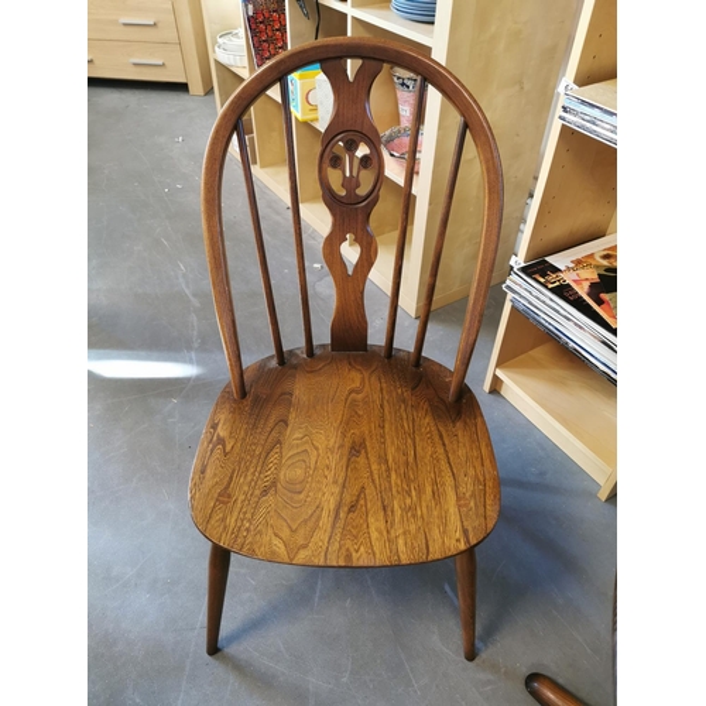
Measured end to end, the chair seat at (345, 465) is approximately 17 in.
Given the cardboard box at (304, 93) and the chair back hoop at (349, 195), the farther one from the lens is the cardboard box.
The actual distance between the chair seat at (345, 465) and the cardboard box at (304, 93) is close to 51 in.
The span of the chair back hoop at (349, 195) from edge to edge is 17 in.
